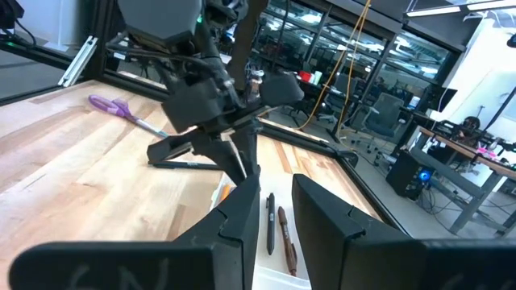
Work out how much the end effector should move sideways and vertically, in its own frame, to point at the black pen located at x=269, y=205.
Go 0.4 in right and 7.7 in down.
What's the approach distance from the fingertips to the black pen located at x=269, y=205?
Roughly 10.9 in ahead of the tips.
